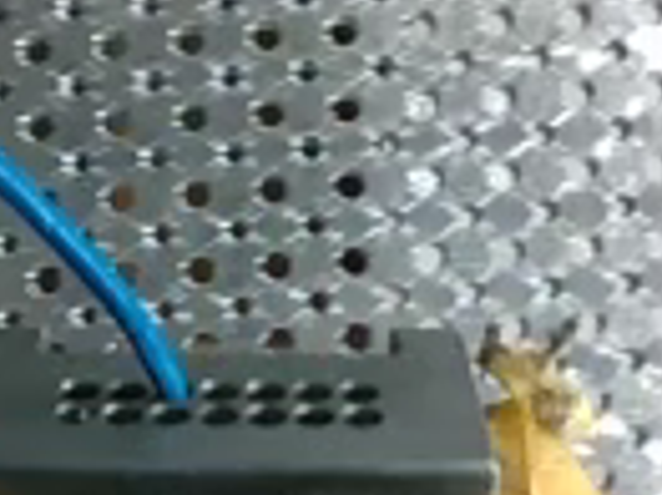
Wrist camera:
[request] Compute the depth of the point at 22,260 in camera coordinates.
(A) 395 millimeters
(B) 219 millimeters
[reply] A
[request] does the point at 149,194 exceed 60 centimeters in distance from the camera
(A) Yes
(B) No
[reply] B
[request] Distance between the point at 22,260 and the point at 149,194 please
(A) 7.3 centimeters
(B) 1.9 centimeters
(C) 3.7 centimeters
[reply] C
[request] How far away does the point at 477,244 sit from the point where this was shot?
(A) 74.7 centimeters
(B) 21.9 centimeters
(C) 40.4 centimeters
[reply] C
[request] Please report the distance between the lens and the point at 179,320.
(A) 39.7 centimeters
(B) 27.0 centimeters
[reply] A
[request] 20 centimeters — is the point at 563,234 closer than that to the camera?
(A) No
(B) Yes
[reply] A
